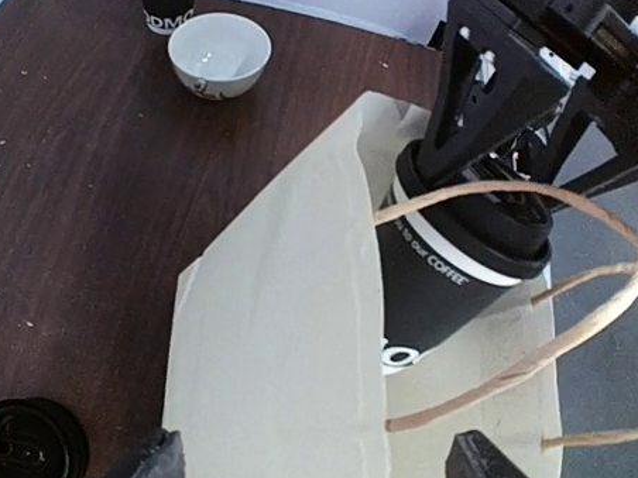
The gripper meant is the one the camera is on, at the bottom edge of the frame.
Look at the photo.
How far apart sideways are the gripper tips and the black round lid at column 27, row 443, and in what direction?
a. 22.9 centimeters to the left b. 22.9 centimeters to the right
a
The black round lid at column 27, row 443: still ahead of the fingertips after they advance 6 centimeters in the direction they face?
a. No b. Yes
b
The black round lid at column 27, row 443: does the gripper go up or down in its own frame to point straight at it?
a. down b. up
a
